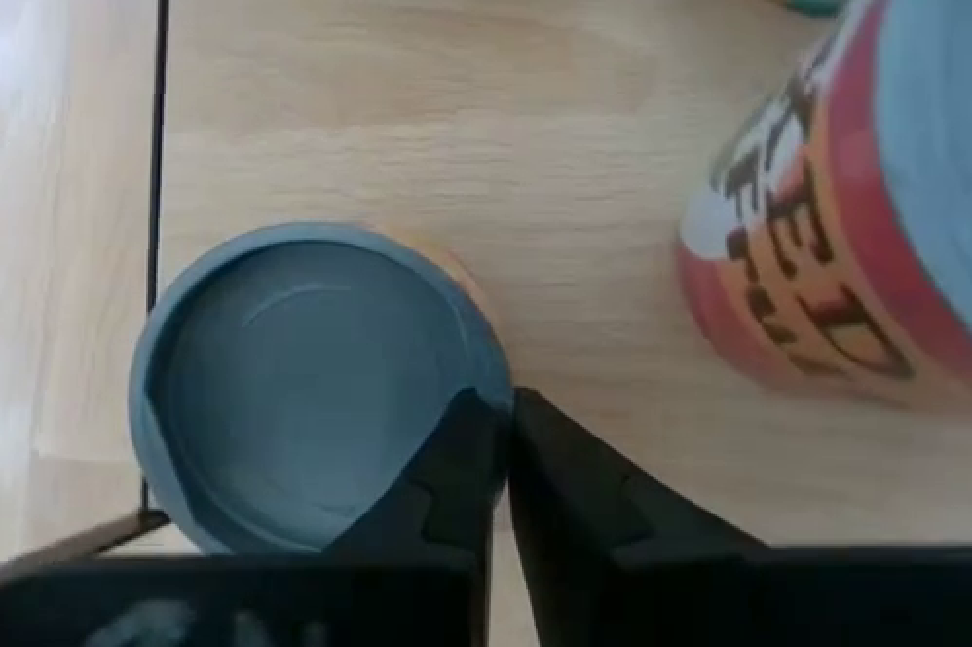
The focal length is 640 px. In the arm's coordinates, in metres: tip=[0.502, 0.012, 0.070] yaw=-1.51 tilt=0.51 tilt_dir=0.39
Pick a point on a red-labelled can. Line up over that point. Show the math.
Red-labelled can: pixel (834, 223)
Where the gripper would land: (516, 421)
Error right in the picture ~ 0.037 m
Error up in the picture ~ 0.023 m
Picture right, in the arm's axes = (cos(yaw), sin(yaw)) = (cos(-1.51), sin(-1.51)) = (0.061, -0.998)
Picture up, in the arm's axes = (-sin(yaw), cos(yaw)) = (0.998, 0.061)
Move = error right * picture right + error up * picture up = 0.037 * (0.061, -0.998) + 0.023 * (0.998, 0.061) = (0.025, -0.036) m
Target = tip + move = (0.502, 0.012) + (0.025, -0.036) = (0.527, -0.024) m
Distance to move = sqrt(0.025**2 + (-0.036)**2) = 0.044 m
Already lined up (within 0.02 m)? 0.044 >= 0.02, so no
